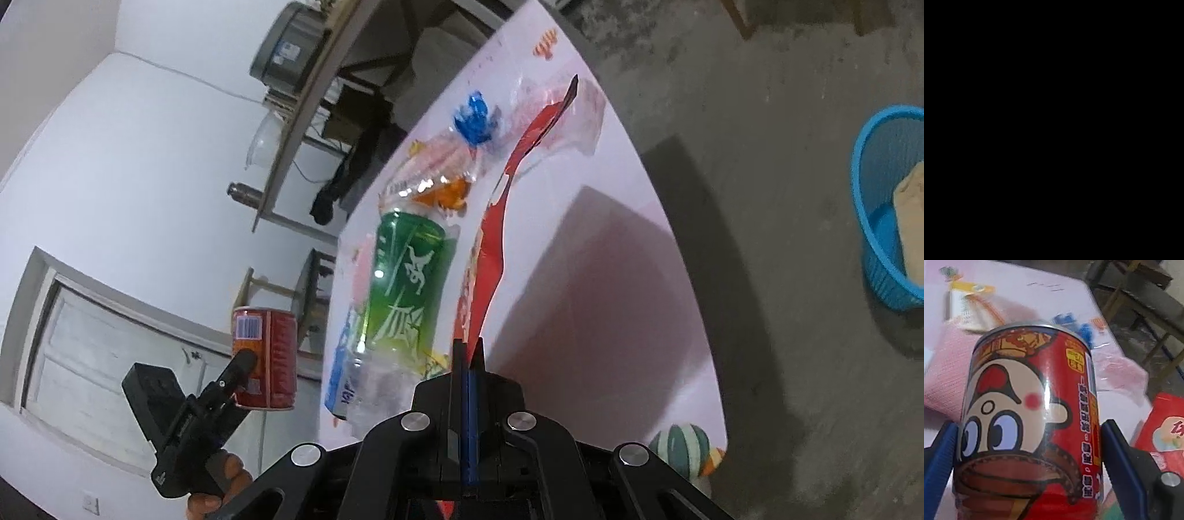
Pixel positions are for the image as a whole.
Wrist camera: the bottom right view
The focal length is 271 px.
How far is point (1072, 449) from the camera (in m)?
0.086
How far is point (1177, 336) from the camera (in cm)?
93.0
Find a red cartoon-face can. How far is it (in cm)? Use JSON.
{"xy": [1030, 429], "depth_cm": 8.6}
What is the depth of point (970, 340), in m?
0.293
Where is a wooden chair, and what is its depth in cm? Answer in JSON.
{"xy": [1162, 297], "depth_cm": 107.4}
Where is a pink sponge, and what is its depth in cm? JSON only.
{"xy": [949, 378], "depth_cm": 24.7}
